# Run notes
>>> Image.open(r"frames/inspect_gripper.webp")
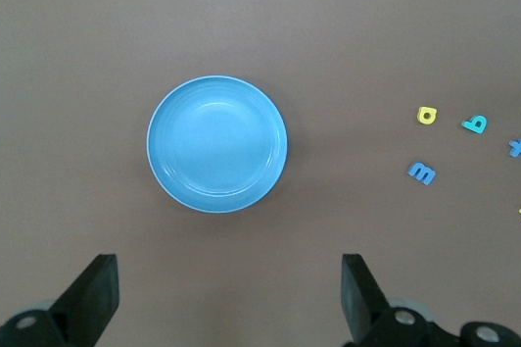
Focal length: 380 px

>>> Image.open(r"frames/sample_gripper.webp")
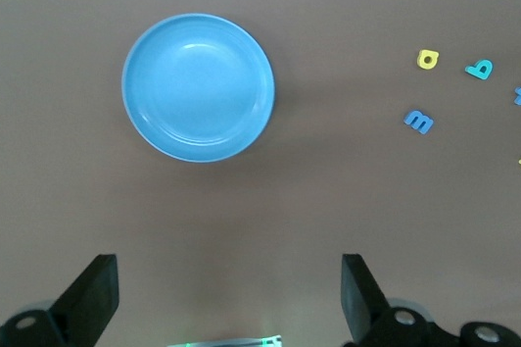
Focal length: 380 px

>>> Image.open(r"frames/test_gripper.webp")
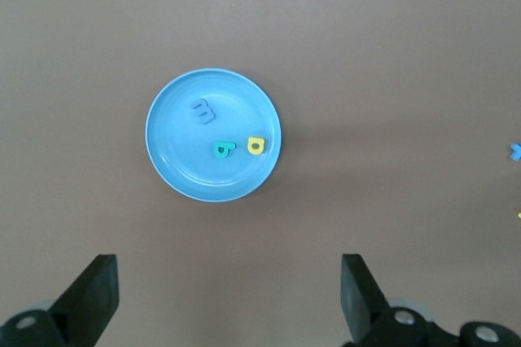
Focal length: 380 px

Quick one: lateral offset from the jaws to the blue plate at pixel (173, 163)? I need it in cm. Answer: left by 11.2 centimetres
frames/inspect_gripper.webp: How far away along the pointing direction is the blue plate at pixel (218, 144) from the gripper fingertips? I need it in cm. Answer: 39.1 centimetres
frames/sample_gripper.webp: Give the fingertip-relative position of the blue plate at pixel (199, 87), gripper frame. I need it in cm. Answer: left by 6.5 centimetres, then up by 7.3 centimetres, then forward by 35.7 centimetres
